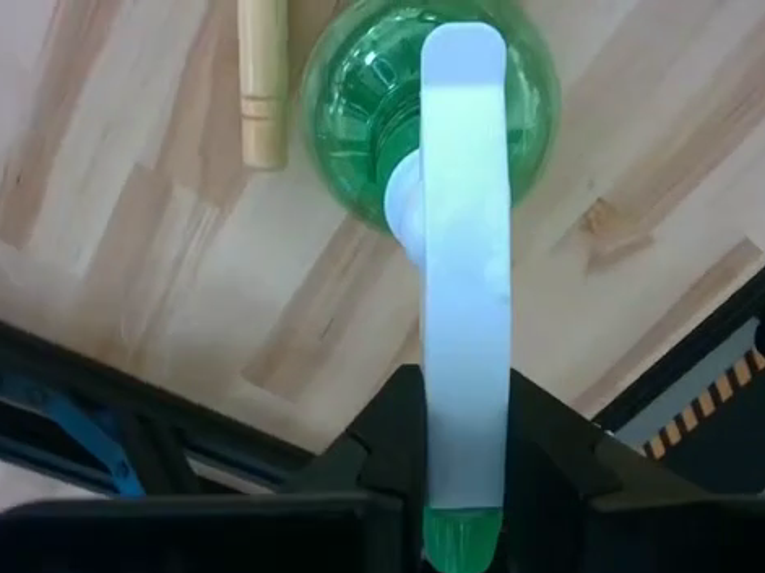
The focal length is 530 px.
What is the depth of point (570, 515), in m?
0.062
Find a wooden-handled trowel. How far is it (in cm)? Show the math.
Location: (265, 81)
Endpoints: (239, 85), (288, 85)
Span in pixels = 288 − 239 = 49 px
Physical span ≈ 1.8 cm
Depth = focal length × physical span ÷ span in pixels = 530 × 1.8 ÷ 49 = 19.5 cm
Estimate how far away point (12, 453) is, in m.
0.276
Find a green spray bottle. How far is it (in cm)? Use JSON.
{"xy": [432, 98], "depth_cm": 8.9}
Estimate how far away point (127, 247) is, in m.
0.241
